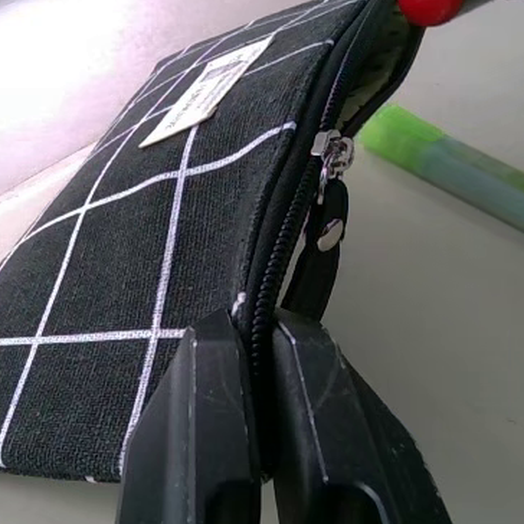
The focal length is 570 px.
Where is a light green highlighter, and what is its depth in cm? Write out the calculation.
Position in the image: (484, 182)
Edge pixels: (468, 203), (492, 157)
Size in pixels = √((492 - 468)² + (203 - 157)²) = 52 px
Real size ≈ 2.4 cm
Depth = focal length × real size / size in pixels = 570 × 2.4 / 52 = 26.3 cm
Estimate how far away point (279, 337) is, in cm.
8.5
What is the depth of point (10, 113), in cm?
28.7
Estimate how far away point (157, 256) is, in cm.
13.8
